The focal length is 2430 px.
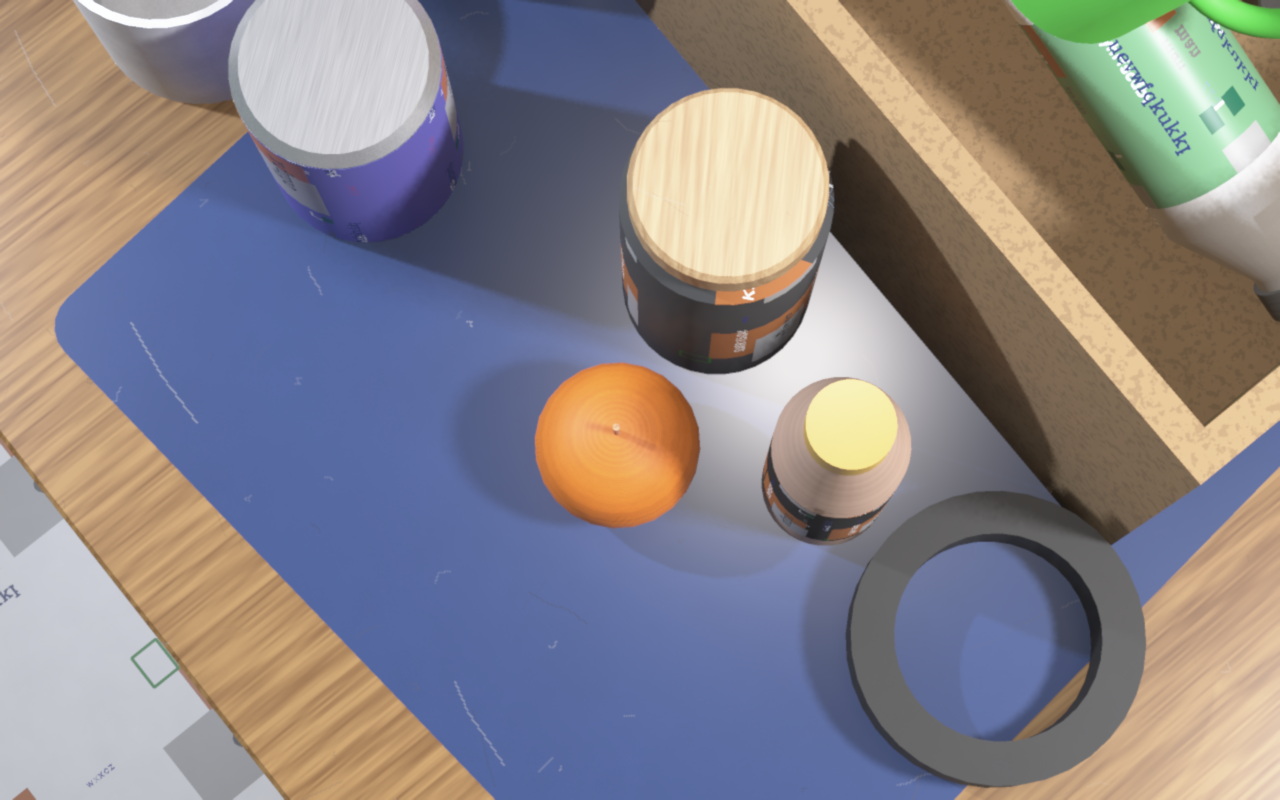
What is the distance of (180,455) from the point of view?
36.37 inches

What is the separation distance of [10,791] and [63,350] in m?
0.89

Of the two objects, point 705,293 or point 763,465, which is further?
point 763,465

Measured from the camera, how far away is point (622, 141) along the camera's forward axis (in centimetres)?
94.6

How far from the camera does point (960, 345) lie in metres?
0.89

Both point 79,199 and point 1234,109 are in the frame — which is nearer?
point 1234,109

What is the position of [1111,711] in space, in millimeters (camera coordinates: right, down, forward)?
(171, 113, 881)

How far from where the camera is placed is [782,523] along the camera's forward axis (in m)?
0.91

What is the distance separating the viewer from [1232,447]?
75.1cm

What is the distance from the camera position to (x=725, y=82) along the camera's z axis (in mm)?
921

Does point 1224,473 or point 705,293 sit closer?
point 705,293

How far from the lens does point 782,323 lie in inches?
34.21

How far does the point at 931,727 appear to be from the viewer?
0.88 m

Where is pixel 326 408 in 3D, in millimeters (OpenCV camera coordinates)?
(-120, 3, 927)

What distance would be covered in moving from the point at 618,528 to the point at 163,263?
0.669 ft

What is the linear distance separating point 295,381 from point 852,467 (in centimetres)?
24.5

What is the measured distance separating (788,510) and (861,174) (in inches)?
4.84
